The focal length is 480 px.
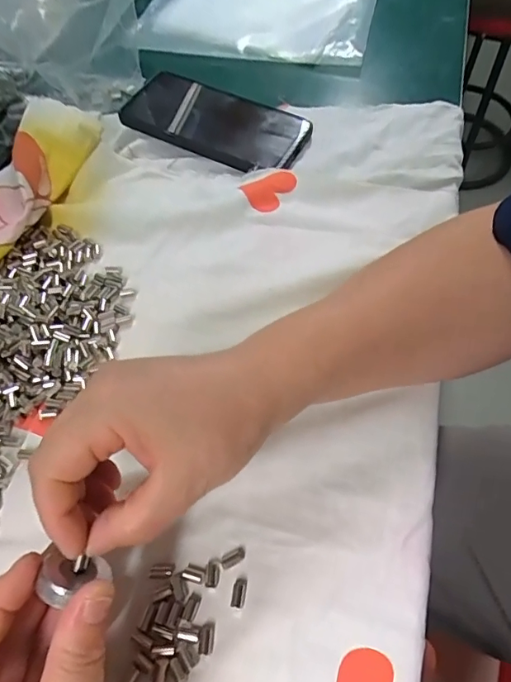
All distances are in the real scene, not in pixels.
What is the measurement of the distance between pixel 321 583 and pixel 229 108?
15.22 inches

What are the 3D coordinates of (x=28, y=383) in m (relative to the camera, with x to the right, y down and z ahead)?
(-0.142, 0.026, 0.306)

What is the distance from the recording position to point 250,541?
256 millimetres

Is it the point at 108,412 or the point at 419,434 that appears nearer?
the point at 108,412

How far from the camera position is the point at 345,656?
224 mm

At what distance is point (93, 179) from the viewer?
0.40 metres

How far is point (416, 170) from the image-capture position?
1.314ft

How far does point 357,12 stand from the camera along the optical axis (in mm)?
525

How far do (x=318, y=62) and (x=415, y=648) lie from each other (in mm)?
505

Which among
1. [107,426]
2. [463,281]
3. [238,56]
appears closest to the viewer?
[107,426]

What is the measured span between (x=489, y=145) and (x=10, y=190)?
1.41m

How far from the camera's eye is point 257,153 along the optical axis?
408mm

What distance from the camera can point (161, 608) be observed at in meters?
0.24

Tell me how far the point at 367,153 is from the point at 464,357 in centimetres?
22.2

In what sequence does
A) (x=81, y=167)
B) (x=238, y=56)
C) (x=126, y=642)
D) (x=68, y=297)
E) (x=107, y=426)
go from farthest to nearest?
(x=238, y=56), (x=81, y=167), (x=68, y=297), (x=126, y=642), (x=107, y=426)

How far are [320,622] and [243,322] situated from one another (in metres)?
0.18

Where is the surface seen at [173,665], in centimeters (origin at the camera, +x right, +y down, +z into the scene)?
(-3.8, 15.1, 22.4)

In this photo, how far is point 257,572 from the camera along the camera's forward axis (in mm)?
247

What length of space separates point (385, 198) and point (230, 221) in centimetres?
12.5

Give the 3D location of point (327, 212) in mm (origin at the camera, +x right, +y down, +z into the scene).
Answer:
(57, -100, 381)

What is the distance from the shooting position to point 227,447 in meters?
0.20

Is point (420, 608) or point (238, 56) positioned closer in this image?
point (420, 608)
